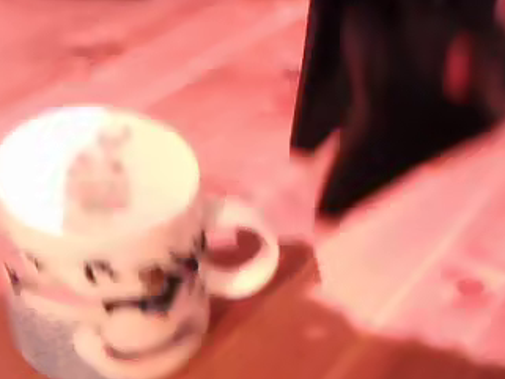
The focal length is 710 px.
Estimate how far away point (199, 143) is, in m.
0.406
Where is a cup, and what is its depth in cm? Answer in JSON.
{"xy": [107, 219], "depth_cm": 24.1}
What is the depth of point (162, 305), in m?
0.268
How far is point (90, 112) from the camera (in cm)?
27.5
